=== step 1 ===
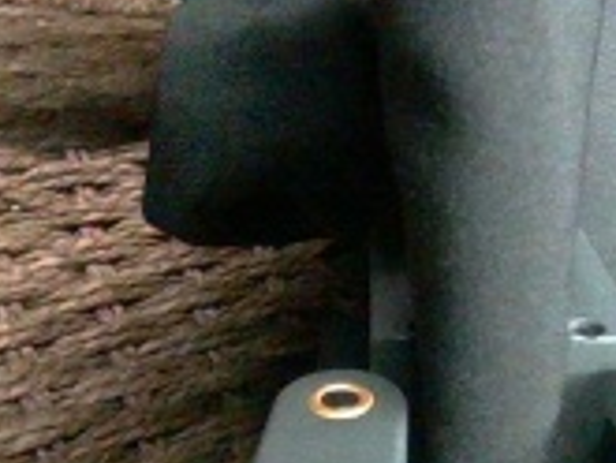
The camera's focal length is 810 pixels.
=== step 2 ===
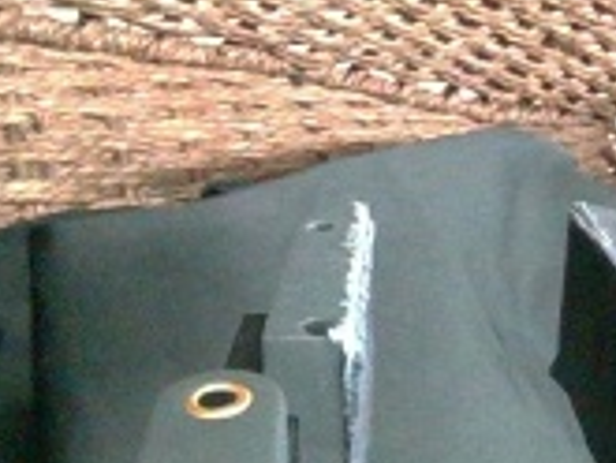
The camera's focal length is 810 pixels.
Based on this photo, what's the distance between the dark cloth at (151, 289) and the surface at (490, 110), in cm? Approx. 24.2 cm.
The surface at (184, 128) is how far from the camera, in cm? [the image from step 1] Approx. 13.6 cm.
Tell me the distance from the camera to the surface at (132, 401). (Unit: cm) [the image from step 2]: Approx. 13.9 cm.
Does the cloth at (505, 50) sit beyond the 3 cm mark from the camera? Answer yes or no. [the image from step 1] Yes.
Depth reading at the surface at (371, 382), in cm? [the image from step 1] Approx. 7.8 cm.
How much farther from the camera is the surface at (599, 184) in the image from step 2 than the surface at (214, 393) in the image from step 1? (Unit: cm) 6.5 cm.
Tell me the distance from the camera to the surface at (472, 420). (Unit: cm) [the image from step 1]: Approx. 7.1 cm.
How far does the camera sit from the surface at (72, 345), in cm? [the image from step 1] Approx. 20.6 cm.
